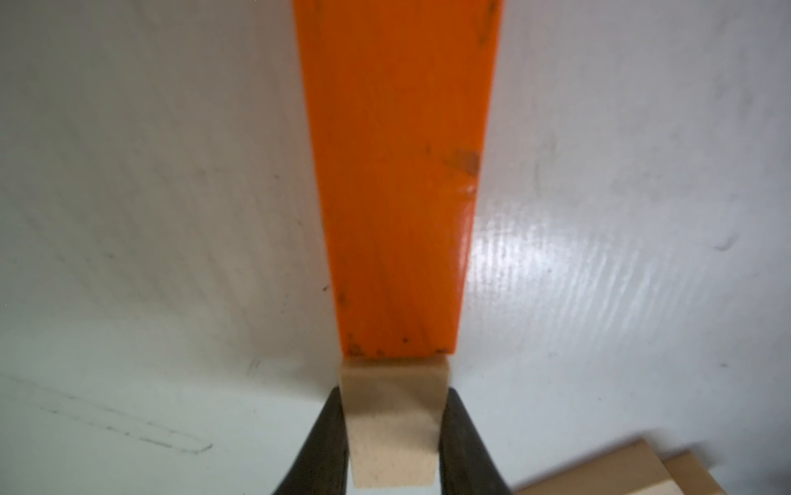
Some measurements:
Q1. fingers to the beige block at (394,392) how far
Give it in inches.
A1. 1.0 inches.

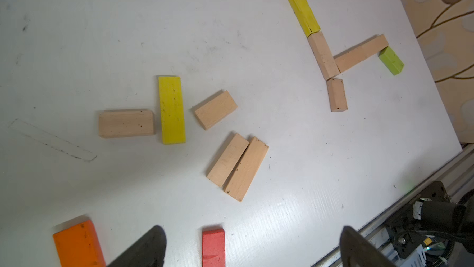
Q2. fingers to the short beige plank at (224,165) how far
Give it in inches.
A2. 6.3 inches.

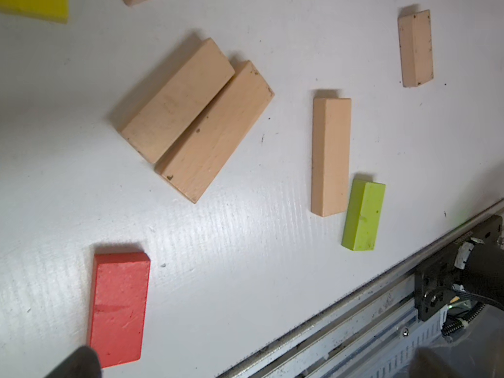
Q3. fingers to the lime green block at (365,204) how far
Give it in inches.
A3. 8.6 inches.

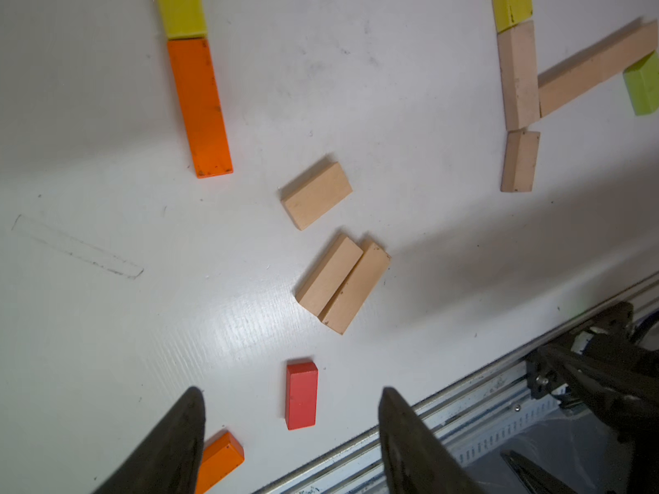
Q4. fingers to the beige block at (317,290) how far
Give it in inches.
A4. 6.4 inches.

